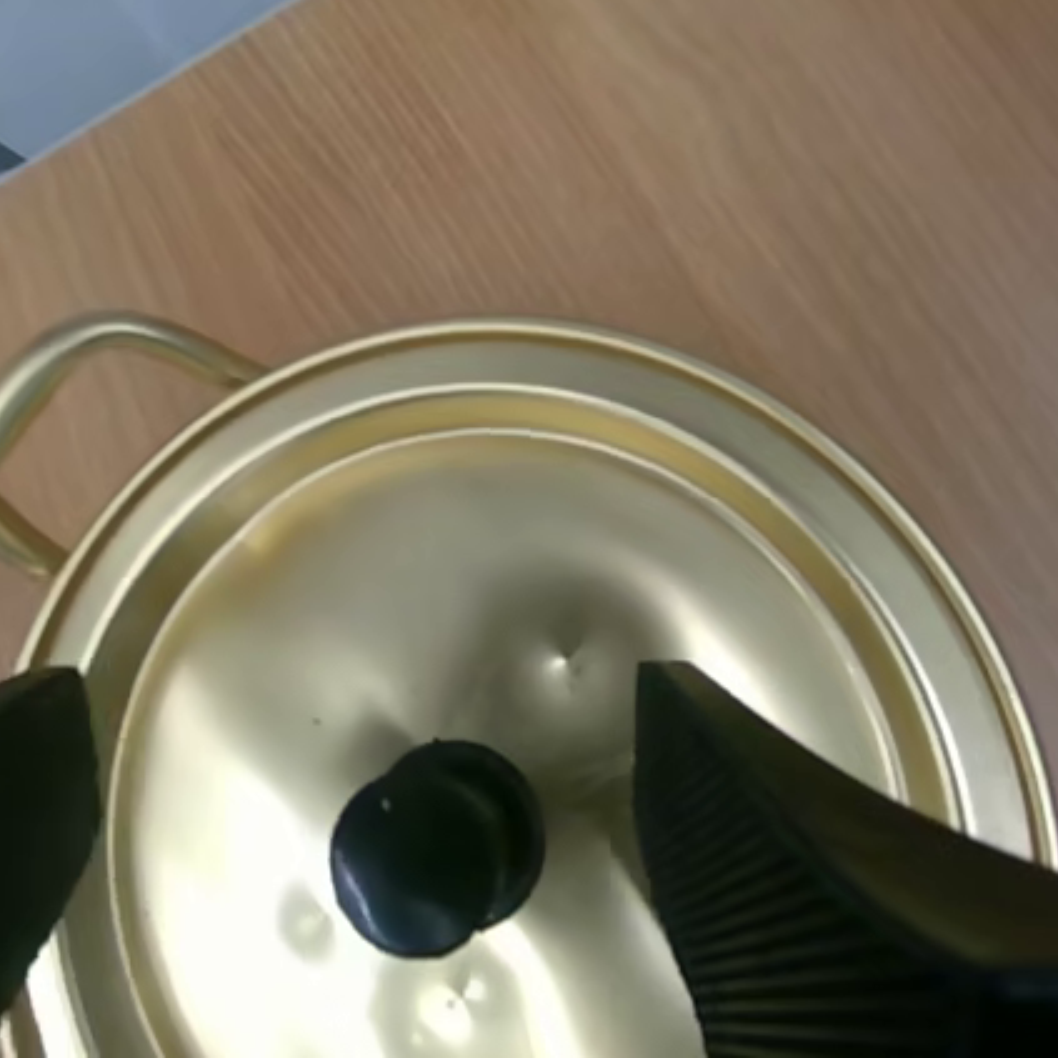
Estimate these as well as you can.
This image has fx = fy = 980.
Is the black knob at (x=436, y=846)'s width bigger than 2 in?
nope
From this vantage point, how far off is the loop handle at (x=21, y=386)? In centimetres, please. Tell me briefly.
The distance between the lens and the loop handle at (x=21, y=386) is 27.7 cm.
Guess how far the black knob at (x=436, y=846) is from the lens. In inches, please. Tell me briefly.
From the lens, the black knob at (x=436, y=846) is about 5.1 in away.
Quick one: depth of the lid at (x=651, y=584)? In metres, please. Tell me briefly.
The camera is separated from the lid at (x=651, y=584) by 0.165 m.
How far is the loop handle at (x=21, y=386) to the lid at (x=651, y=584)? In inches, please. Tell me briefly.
Between the loop handle at (x=21, y=386) and the lid at (x=651, y=584), the distance is 7.8 in.
